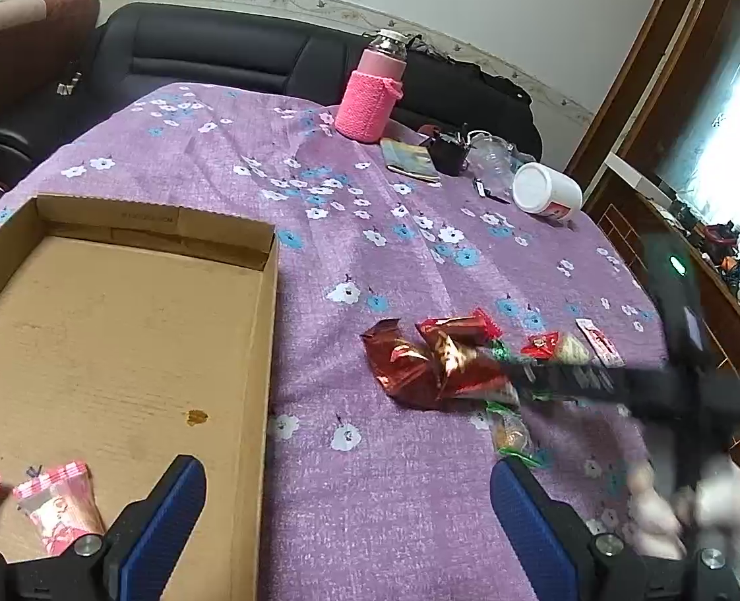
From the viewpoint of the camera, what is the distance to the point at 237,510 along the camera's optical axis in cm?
16.5

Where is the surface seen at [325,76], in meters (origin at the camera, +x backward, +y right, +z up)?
(-1.296, -0.147, 0.811)

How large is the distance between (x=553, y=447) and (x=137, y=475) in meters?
0.283

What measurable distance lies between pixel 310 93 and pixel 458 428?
4.489 feet

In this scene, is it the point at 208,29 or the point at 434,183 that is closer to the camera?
the point at 434,183

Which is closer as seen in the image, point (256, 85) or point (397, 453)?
point (397, 453)

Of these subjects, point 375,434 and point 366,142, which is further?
point 366,142

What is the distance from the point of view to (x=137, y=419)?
0.180 m

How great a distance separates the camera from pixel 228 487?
17.5 cm

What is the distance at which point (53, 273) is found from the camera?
0.225 metres

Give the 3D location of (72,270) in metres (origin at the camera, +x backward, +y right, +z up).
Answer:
(-0.234, -0.211, 0.028)

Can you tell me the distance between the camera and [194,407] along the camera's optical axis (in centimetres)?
20.0

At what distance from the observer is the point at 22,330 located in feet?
0.604

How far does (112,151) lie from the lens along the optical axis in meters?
0.353

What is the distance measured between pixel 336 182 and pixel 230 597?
419mm

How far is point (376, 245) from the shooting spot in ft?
1.237

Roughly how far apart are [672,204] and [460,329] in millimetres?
1459

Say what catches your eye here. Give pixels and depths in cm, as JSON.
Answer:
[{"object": "pink-sleeved bottle", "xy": [370, 95], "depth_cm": 55.4}, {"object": "small booklet", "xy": [409, 159], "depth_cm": 58.9}, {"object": "pink candy", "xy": [57, 507], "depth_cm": 11.6}, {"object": "white tub", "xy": [548, 187], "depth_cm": 58.2}, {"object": "shallow cardboard tray", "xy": [260, 368], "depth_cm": 21.0}]
